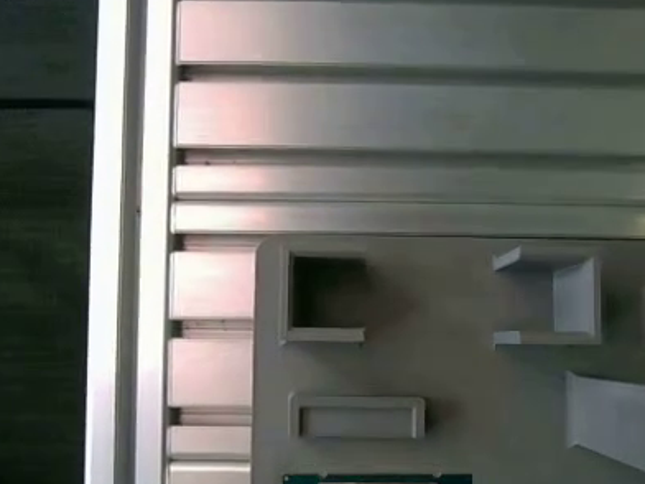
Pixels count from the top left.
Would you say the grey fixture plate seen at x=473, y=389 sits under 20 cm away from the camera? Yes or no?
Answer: No
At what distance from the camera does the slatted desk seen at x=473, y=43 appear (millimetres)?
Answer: Approx. 317 mm
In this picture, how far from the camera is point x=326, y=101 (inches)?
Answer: Approx. 12.3 in
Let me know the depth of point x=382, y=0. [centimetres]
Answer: Approx. 32.1 cm
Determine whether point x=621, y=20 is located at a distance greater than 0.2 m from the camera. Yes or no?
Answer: Yes
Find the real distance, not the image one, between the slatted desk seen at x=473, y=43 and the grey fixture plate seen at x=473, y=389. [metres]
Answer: Approx. 0.162 m
